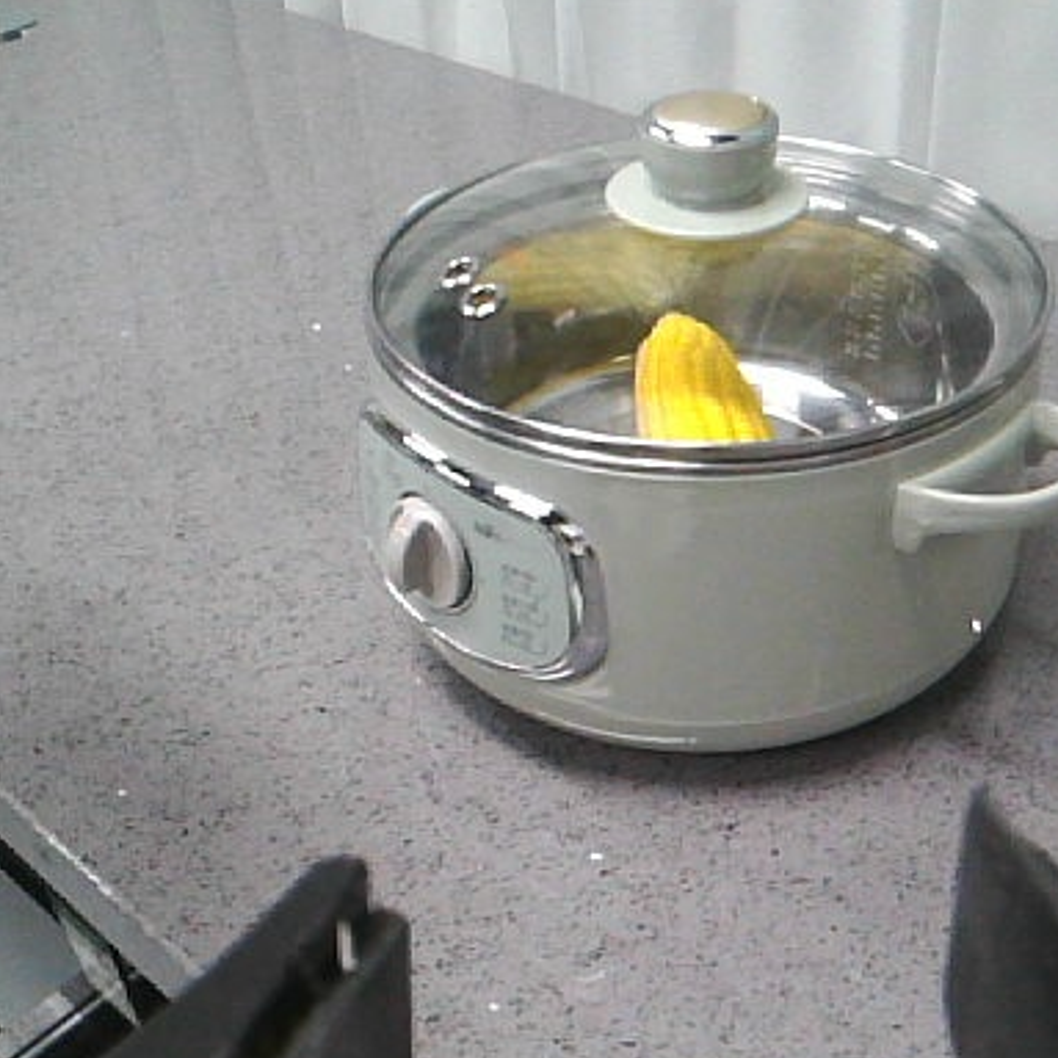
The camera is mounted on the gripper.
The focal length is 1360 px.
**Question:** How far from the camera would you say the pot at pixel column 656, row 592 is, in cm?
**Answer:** approx. 41.4 cm

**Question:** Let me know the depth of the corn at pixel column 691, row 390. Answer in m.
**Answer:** approx. 0.507 m

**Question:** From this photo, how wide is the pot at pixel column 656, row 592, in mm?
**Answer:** approx. 243 mm

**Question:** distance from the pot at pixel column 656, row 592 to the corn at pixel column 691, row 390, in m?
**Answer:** approx. 0.120 m

